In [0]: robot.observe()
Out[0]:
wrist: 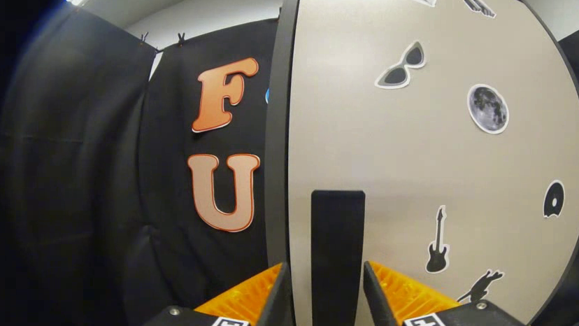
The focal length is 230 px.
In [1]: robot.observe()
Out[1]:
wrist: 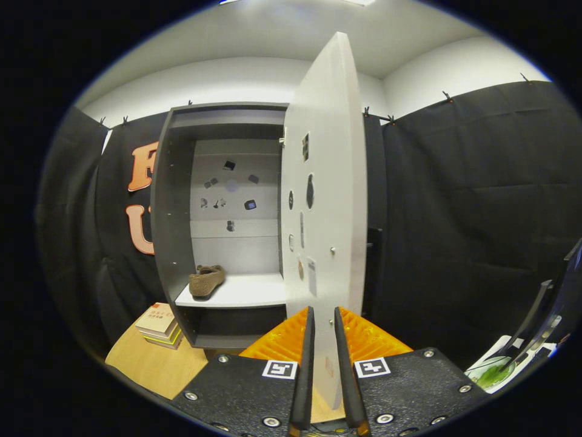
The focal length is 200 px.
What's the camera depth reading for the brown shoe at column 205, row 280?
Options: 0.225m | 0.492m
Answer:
0.492m
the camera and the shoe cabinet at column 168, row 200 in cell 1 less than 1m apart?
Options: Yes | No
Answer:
Yes
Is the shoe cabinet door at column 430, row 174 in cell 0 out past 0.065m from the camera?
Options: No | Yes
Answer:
Yes
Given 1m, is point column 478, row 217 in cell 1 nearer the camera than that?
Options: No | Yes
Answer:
Yes
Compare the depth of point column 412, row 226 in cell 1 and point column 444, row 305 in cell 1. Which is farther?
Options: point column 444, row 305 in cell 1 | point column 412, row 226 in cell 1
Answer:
point column 412, row 226 in cell 1
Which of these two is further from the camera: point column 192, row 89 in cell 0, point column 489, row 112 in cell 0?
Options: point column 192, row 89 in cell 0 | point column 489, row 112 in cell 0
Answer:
point column 192, row 89 in cell 0
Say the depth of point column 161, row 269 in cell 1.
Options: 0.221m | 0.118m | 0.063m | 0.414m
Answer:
0.414m
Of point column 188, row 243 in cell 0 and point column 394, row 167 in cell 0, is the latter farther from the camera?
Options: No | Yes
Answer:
No
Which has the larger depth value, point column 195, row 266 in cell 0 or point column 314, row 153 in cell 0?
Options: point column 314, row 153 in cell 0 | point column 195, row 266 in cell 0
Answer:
point column 195, row 266 in cell 0
